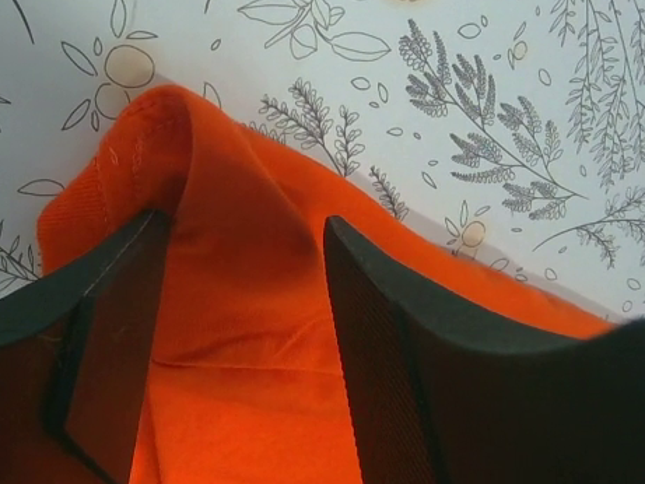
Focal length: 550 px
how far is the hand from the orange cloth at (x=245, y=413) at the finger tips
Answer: 3 in
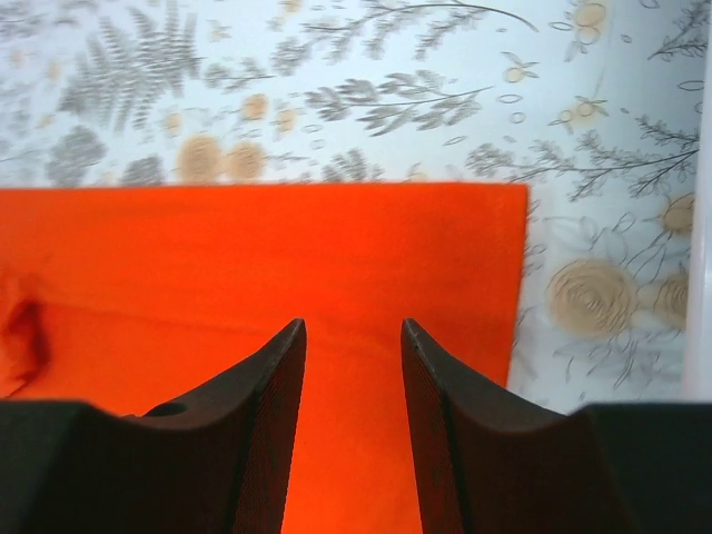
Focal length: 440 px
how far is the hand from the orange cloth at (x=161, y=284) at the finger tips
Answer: 9 in
